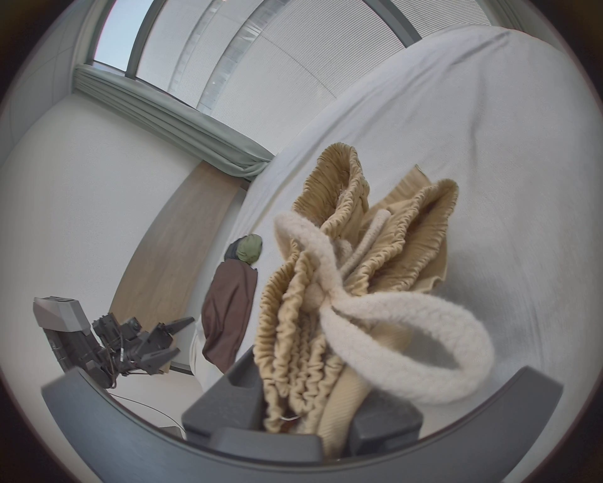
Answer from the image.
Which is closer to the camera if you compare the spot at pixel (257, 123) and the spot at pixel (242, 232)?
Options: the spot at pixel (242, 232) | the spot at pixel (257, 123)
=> the spot at pixel (242, 232)
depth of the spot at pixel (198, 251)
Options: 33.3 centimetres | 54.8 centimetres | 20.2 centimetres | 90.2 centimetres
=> 90.2 centimetres
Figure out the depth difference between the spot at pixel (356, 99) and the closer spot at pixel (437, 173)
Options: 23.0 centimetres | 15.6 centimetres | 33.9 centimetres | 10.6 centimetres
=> 33.9 centimetres
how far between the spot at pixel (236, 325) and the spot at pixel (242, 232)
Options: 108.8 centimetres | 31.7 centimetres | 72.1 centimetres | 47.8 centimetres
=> 47.8 centimetres
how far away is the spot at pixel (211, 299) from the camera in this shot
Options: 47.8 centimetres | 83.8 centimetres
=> 47.8 centimetres
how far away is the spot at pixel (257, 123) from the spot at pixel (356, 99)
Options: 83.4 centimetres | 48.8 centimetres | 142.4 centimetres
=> 83.4 centimetres
